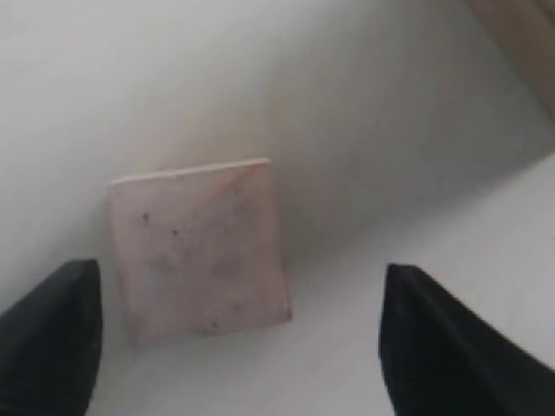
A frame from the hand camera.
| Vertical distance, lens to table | 18.1 centimeters |
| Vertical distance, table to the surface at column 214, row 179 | 3.9 centimeters |
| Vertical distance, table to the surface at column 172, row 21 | 0.0 centimeters |
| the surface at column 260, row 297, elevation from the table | 3.9 centimeters |
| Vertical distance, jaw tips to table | 6.1 centimeters |
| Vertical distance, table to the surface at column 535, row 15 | 2.9 centimeters |
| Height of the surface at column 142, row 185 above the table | 3.9 centimeters |
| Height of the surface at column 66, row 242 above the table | 0.0 centimeters |
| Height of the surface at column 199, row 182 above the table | 3.9 centimeters |
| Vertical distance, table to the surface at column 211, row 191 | 3.9 centimeters |
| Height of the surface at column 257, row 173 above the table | 3.9 centimeters |
